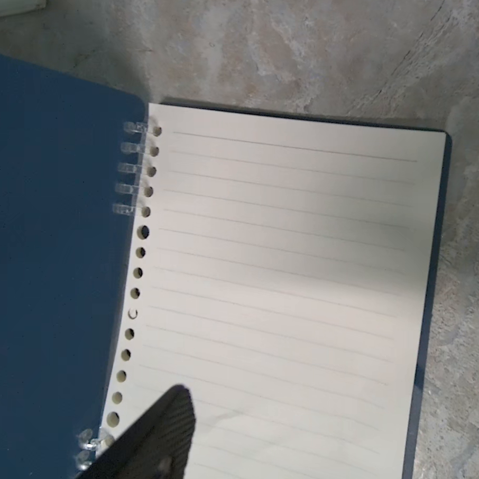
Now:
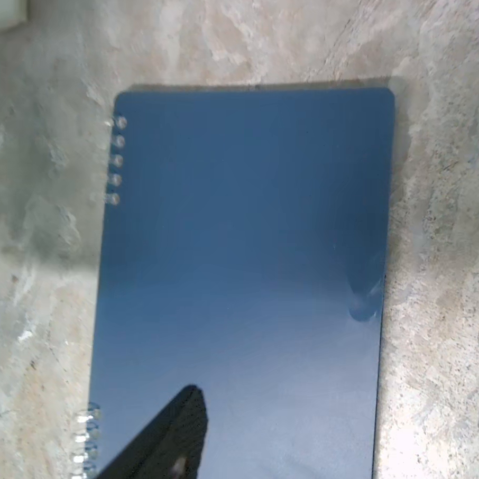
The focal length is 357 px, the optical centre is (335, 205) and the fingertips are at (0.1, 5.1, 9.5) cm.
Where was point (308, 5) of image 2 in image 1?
[366, 30]
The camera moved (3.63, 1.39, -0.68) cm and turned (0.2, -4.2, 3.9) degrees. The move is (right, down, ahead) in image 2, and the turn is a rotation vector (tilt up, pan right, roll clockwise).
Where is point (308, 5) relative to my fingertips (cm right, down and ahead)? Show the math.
In image 1: (366, 30)
Lens distortion: small
Without the rotation = (366, 30) rotated by (-0.2, 4.2, -3.9) degrees = (380, 28)
Parallax in x = 380 - 308 = 72 px
Pixels from centre = 380 - 335 = 45 px
Depth = (focal length × move right - pixels from centre × move ahead) / parallax = (357 × 3.63 - 45 × (-0.68)) / 72 = (1295.91 - (-30.6)) / 72 = 1326.51 / 72 = 18.4 cm
Right of the camera ≈ -1.4 cm
Down from the camera ≈ -9.6 cm
From the fingertips = (right, down, depth) - fingertips = (-1.4, -9.6, 18.4) - (0.1, 5.1, 9.5) = (-1.5, -14.7, 8.9) cm
Would closing now pinch that exact spot? no
